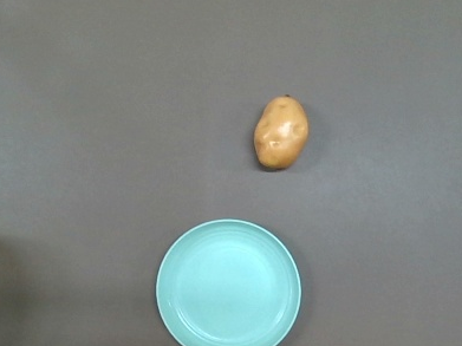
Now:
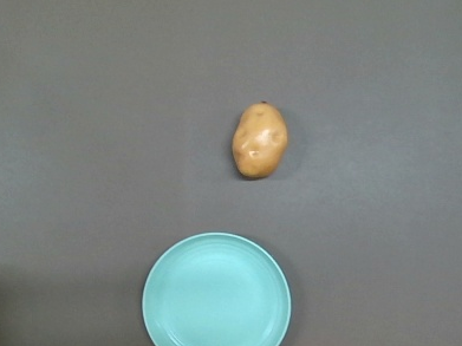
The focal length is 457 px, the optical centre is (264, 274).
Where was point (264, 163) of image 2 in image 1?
[283, 154]
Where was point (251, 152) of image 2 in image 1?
[271, 143]
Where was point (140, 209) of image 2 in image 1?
[161, 193]
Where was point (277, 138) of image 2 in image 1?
[297, 131]
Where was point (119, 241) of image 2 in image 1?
[139, 222]
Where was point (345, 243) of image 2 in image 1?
[358, 239]
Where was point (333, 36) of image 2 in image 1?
[359, 36]
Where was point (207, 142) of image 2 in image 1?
[230, 132]
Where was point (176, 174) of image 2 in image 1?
[198, 161]
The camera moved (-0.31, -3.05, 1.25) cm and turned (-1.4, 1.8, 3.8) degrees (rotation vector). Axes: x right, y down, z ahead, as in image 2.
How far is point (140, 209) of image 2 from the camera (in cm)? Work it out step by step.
In image 1: (161, 193)
Lens distortion: small
Without the rotation = (161, 193) rotated by (1.4, -1.8, -3.8) degrees = (140, 188)
Shift in y = 188 - 209 = -21 px
Pixels from centre = 188 - 274 = -86 px
Depth = (focal length × move down - pixels from centre × move ahead) / shift = (457 × (-3.05) - (-86) × 1.25) / (-21) = (-1393.85 - (-107.5)) / (-21) = -1286.35 / (-21) = 61.3 cm
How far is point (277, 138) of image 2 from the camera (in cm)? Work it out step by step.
In image 1: (297, 131)
Lens distortion: small
Without the rotation = (297, 131) rotated by (1.4, -1.8, -3.8) degrees = (273, 117)
Shift in y = 117 - 138 = -21 px
Pixels from centre = 117 - 274 = -157 px
Depth = (focal length × move down - pixels from centre × move ahead) / shift = (457 × (-3.05) - (-157) × 1.25) / (-21) = (-1393.85 - (-196.25)) / (-21) = -1197.6 / (-21) = 57.0 cm
